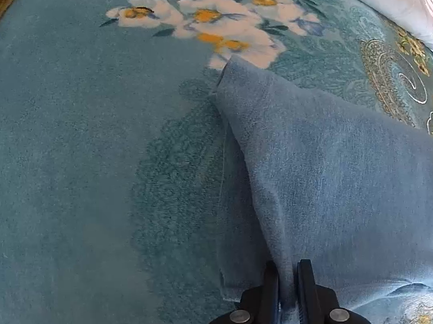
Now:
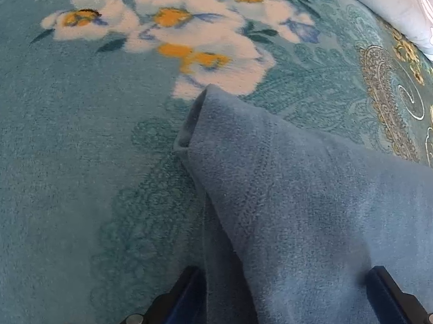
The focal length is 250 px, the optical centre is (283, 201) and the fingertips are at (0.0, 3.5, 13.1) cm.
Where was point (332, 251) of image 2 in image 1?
[311, 158]
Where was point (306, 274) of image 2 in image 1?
[288, 166]
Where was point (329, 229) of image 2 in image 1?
[309, 142]
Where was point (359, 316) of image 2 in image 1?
[344, 229]
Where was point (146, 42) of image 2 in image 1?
[189, 32]
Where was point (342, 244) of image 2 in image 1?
[319, 155]
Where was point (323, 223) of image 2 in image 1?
[304, 137]
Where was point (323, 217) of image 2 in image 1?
[304, 134]
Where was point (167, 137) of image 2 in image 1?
[204, 91]
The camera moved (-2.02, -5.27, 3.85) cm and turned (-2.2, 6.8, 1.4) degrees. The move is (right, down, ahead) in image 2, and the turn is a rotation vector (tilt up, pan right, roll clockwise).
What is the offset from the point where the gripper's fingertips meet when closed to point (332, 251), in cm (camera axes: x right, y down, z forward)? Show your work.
Same point in image 1: (311, 158)
Lens distortion: small
Without the rotation = (311, 158) rotated by (2.2, -6.8, -1.4) degrees = (280, 148)
Parallax in y = 148 - 251 = -103 px
Pixels from centre = 148 - 201 = -53 px
Depth = (focal length * move down - pixels from centre * move ahead) / parallax = (250 * (-5.27) - (-53) * 3.85) / (-103) = (-1317.5 - (-204.05)) / (-103) = -1113.45 / (-103) = 10.8 cm
Right of the camera = (x - centre x) * depth / focal length = (332 - 283) * 10.8 / 250 = 2.1 cm
Down from the camera = (y - centre y) * depth / focal length = (251 - 201) * 10.8 / 250 = 2.2 cm
Offset = (right, down, depth) - fingertips = (2.1, 2.2, 10.8) - (0.0, 3.5, 13.1) = (2.1, -1.3, -2.3) cm
Between the fingers? maybe
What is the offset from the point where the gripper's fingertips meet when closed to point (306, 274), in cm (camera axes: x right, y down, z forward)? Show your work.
Same point in image 1: (288, 166)
Lens distortion: small
Without the rotation = (288, 166) rotated by (2.2, -6.8, -1.4) degrees = (257, 156)
Parallax in y = 156 - 274 = -118 px
Pixels from centre = 156 - 201 = -45 px
Depth = (focal length * move down - pixels from centre * move ahead) / parallax = (250 * (-5.27) - (-45) * 3.85) / (-118) = (-1317.5 - (-173.25)) / (-118) = -1144.25 / (-118) = 9.7 cm
Right of the camera ≈ 0.9 cm
Down from the camera ≈ 3.0 cm
Offset = (right, down, depth) - fingertips = (0.9, 3.0, 9.7) - (0.0, 3.5, 13.1) = (0.9, -0.5, -3.4) cm
Between the fingers? maybe
